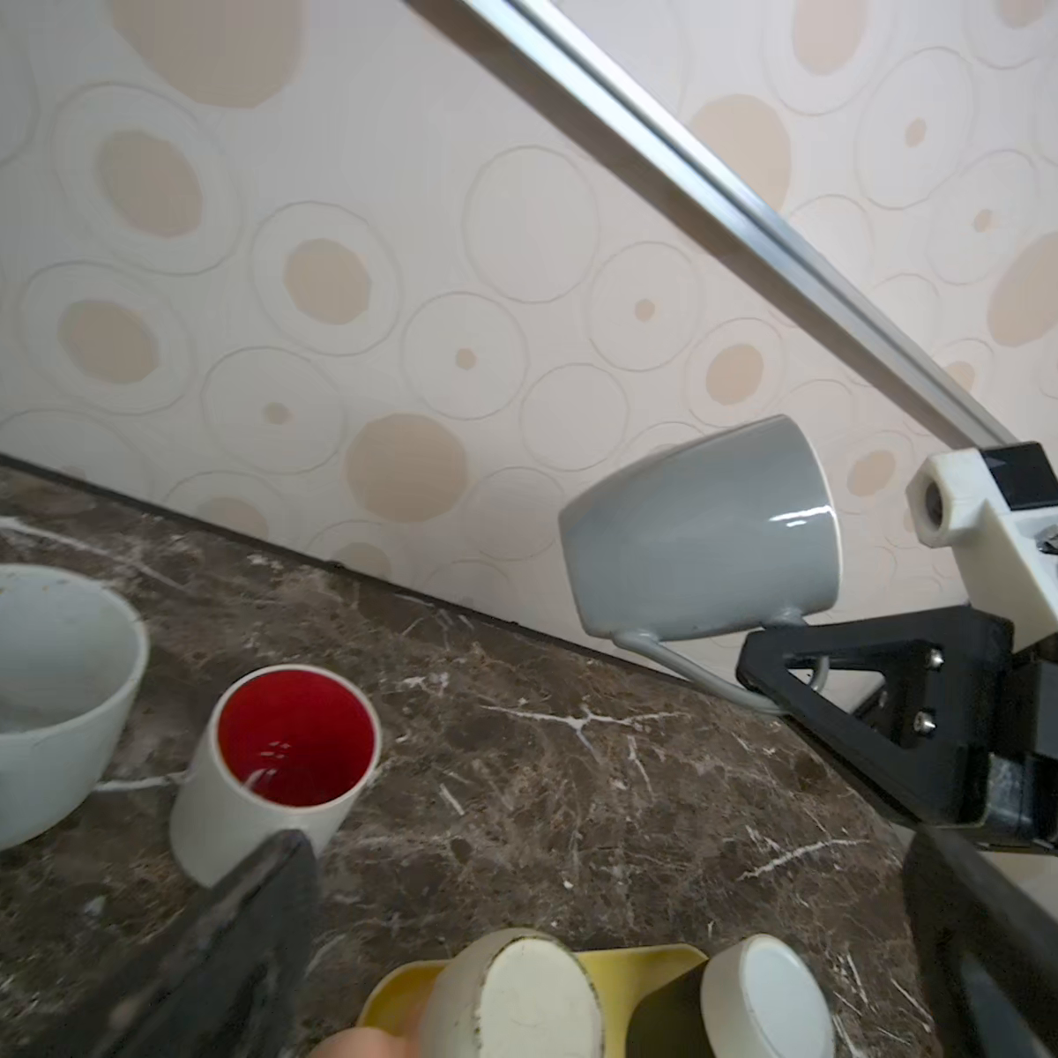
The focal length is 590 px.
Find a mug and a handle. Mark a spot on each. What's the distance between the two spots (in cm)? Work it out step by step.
Mug: pixel (700, 541), depth ≈ 21.9 cm
Handle: pixel (635, 641), depth ≈ 23.5 cm
Gap across the image ≈ 4.4 cm
Depth gap = 23.5 - 21.9 = 1.6 cm
Distance = sqrt(gap across the image^2 + depth gap^2) = sqrt(4.4^2 + 1.6^2) = 4.7 cm
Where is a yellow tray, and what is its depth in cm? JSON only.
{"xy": [629, 972], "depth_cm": 40.6}
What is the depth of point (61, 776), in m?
0.257
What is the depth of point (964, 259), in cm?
55.1
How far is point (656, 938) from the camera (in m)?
0.448
